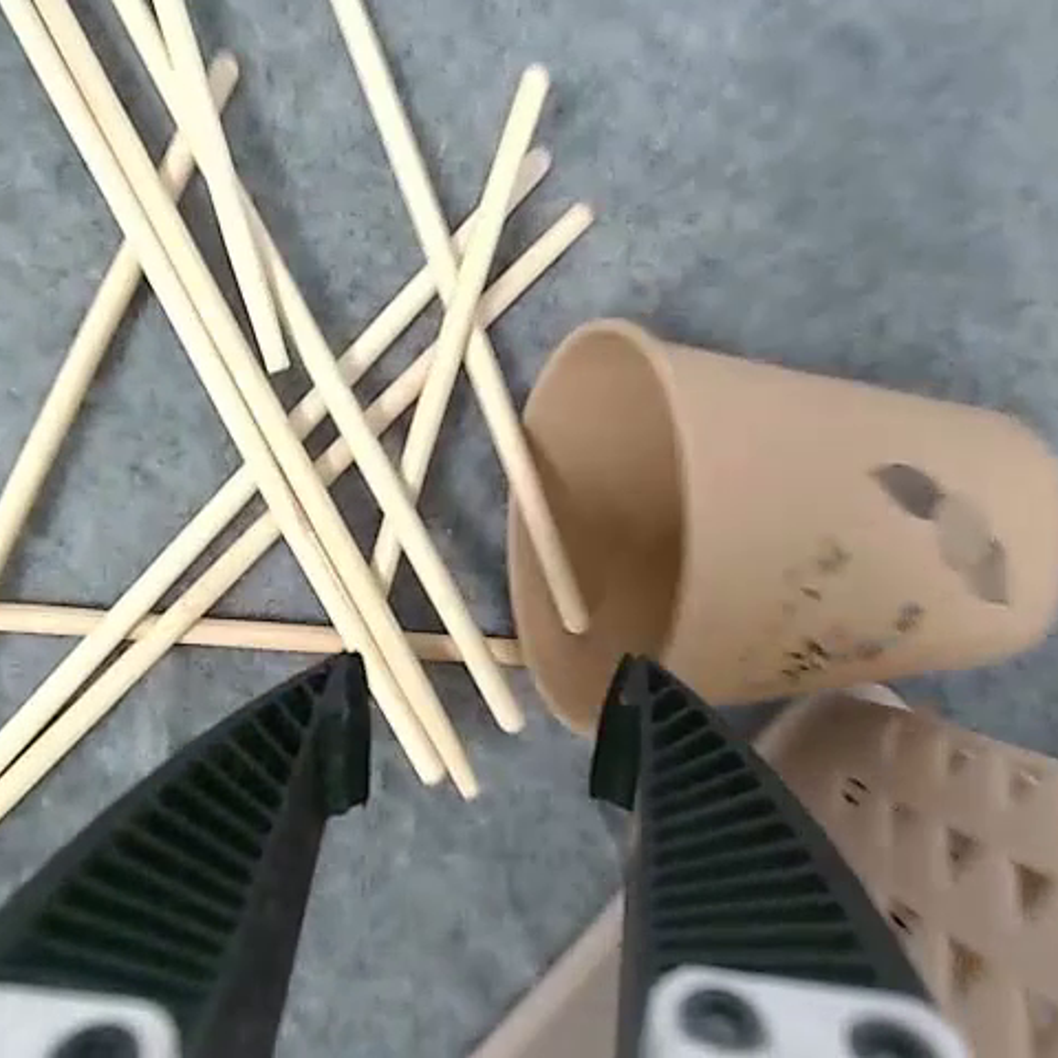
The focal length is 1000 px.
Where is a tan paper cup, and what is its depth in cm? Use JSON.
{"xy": [779, 530], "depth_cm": 16.0}
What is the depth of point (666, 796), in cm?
10.6
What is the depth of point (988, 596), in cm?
17.5
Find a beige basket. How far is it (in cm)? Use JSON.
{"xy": [990, 847], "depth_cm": 16.4}
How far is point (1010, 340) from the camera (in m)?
0.235
